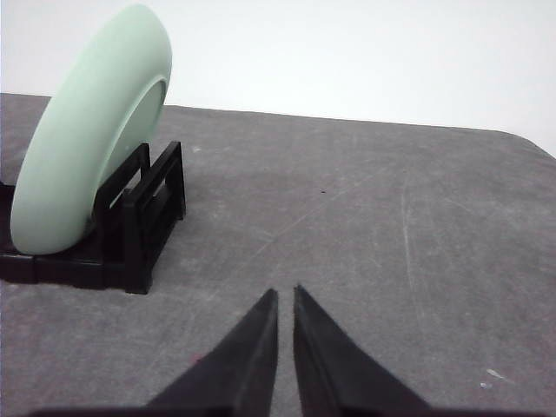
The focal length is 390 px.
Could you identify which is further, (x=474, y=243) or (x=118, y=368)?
(x=474, y=243)

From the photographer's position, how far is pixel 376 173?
1.703 ft

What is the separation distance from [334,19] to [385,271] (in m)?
0.464

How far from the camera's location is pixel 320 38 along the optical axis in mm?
651

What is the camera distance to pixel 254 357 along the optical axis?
0.083 meters

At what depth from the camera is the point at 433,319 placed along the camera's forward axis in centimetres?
29.7

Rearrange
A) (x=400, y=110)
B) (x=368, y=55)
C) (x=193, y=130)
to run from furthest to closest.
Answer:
(x=400, y=110) > (x=368, y=55) > (x=193, y=130)

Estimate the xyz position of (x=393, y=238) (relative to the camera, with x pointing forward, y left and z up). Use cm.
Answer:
(38.8, -10.6, -3.1)

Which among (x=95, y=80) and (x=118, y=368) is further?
(x=118, y=368)

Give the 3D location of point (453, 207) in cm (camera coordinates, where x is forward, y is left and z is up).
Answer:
(45.4, -19.3, 0.0)

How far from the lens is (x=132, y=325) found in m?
0.271

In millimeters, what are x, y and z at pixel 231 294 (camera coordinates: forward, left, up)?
(303, 42, -68)

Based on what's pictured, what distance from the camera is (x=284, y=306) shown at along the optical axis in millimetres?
297

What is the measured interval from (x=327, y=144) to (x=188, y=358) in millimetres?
414

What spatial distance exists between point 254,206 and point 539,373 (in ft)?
0.927

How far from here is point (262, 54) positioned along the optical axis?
0.664 m

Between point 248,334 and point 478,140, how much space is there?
67.6 cm

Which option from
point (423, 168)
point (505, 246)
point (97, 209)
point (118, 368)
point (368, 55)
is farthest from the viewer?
point (368, 55)

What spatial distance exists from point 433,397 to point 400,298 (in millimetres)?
86

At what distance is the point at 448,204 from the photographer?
458 mm

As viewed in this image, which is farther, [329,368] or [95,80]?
[95,80]

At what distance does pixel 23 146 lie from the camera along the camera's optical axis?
0.510 m

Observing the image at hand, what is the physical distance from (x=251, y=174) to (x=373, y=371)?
0.422m
